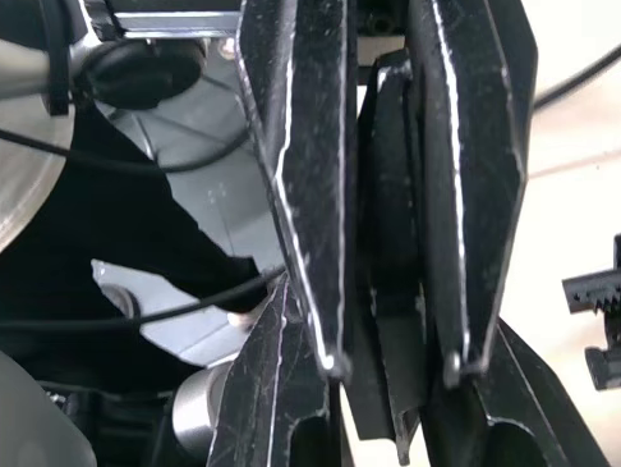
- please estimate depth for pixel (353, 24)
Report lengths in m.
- 0.063 metres.
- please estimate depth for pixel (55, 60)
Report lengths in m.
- 0.237 metres.
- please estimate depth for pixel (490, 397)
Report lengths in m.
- 0.062 metres.
